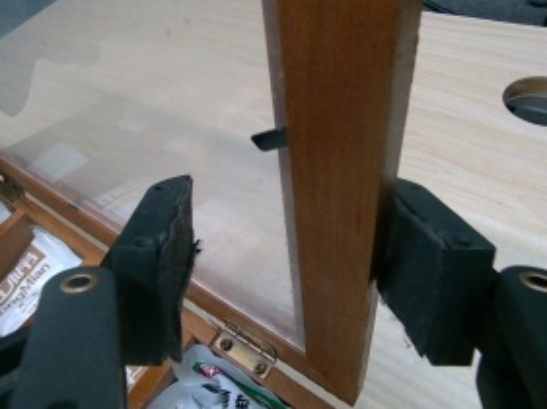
Of the lid and the brass hinge at pixel (240, 347), the shallower in depth is the lid.
The real-world width of the brass hinge at pixel (240, 347) is close to 1.1 centimeters.
Measured along its longest side, the brass hinge at pixel (240, 347) is about 2.5 centimeters.
